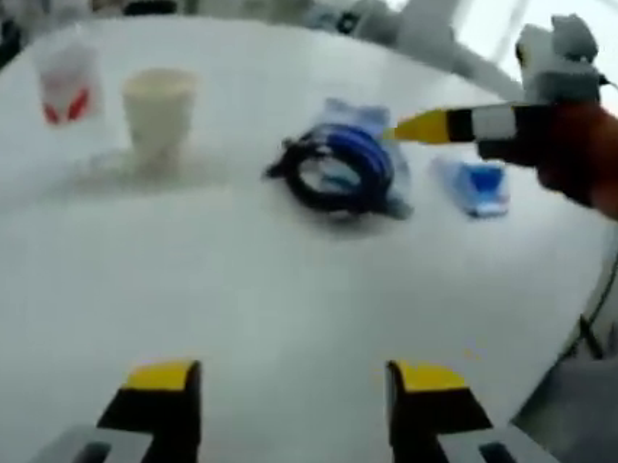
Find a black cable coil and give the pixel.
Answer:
(325,171)

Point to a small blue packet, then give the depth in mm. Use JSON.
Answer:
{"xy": [479, 182], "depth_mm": 401}

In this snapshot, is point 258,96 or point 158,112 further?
point 258,96

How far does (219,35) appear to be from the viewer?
63.2 cm

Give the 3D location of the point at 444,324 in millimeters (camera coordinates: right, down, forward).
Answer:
(117, 79, 239)

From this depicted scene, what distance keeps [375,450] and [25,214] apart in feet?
1.04

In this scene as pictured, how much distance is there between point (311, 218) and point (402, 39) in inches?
54.92

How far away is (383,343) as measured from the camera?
21.1 centimetres

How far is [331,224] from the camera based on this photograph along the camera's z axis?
27.8cm

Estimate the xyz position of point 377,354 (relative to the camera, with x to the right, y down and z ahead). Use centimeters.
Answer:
(5.0, 8.7, 20.3)

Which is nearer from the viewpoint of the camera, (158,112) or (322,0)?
(158,112)

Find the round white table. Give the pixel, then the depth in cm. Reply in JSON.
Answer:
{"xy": [177, 273], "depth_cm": 19.8}

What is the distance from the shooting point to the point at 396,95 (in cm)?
64.5

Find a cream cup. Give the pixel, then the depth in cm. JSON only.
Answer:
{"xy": [160, 115], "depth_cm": 21.3}

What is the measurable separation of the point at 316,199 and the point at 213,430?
196 mm

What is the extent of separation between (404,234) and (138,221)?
244 mm

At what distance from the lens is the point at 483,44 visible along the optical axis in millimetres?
1979

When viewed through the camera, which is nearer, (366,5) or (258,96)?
(258,96)

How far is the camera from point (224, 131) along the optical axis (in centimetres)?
33.0

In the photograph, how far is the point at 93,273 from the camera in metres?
0.17

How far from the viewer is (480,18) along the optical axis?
74.71 inches

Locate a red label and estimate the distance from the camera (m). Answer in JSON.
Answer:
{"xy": [63, 83], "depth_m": 0.152}
